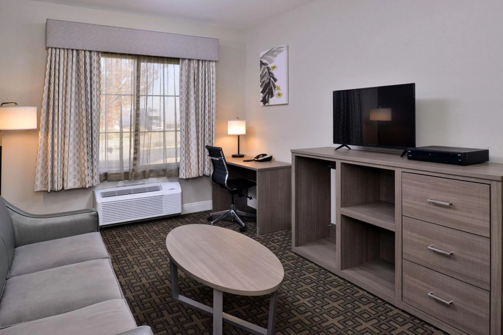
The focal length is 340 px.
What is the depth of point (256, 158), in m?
4.301
